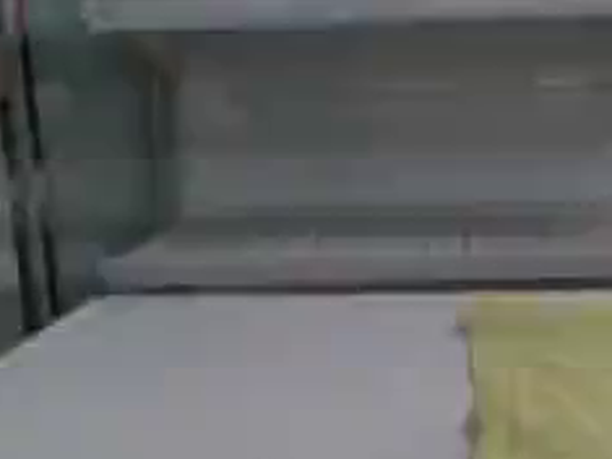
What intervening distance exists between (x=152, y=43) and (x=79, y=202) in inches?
15.48

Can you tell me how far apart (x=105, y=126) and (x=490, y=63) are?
652mm

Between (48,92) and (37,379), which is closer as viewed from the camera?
(37,379)

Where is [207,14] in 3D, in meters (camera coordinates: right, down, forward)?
(-0.129, -0.290, 1.208)

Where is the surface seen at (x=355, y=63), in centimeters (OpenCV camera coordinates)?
(9.2, -29.0, 153.7)

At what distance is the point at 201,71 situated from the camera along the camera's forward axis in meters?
1.59

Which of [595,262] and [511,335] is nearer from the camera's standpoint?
[511,335]

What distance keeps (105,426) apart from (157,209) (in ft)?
3.45

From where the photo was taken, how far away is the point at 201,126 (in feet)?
5.26

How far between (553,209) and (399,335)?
880 mm

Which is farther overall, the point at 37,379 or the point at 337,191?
the point at 337,191

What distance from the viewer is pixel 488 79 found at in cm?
150.1

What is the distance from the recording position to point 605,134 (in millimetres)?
1481

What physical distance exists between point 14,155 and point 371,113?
0.62m

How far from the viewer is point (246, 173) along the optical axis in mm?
1604

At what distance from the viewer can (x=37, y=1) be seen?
3.868 ft

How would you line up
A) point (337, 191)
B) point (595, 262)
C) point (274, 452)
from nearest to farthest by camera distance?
point (274, 452)
point (595, 262)
point (337, 191)

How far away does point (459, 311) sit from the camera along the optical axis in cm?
71.7

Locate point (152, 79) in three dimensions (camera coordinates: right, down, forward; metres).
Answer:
(-0.261, -0.259, 1.565)

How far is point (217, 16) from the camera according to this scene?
1.21m

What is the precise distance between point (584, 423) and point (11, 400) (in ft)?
1.22

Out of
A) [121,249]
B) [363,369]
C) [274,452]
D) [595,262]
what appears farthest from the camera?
[121,249]

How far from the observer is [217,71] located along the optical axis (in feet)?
5.19
